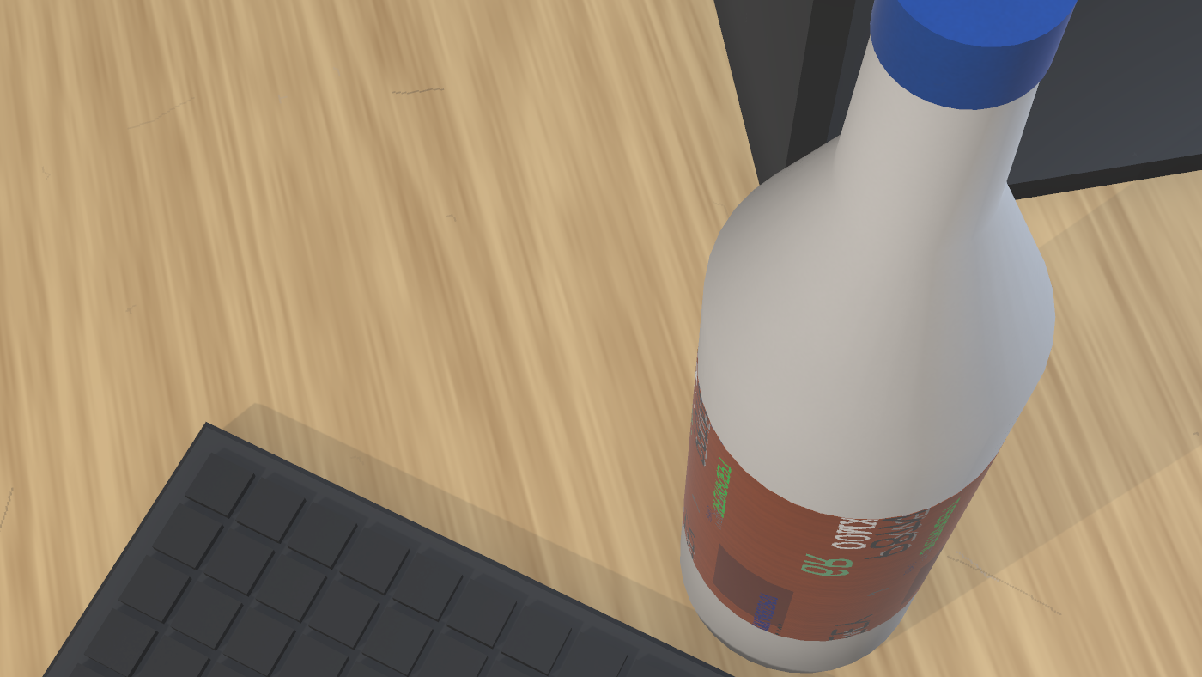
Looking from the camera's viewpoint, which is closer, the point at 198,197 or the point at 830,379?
the point at 830,379

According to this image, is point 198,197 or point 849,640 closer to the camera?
point 849,640

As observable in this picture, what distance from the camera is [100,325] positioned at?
558 mm

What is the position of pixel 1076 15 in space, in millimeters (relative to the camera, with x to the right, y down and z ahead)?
(174, -118, 591)

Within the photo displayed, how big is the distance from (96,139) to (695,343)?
9.14 inches

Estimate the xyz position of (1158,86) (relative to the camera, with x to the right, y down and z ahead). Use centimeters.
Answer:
(20.0, -9.0, 57.8)

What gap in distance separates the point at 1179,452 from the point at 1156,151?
10.9cm

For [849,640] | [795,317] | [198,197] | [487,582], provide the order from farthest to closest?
1. [198,197]
2. [487,582]
3. [849,640]
4. [795,317]

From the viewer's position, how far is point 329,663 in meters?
0.49

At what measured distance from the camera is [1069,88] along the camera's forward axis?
1.895ft

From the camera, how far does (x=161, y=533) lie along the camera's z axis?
1.667 feet

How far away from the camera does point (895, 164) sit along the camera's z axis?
0.28 meters

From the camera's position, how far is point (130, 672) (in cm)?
49.0

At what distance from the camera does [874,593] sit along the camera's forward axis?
0.43 m

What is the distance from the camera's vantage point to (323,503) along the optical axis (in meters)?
0.52

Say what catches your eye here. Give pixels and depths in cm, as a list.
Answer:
- bottle (869, 341): 31.3 cm

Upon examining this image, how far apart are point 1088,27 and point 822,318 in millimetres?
323

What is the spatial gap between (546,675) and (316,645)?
71 mm
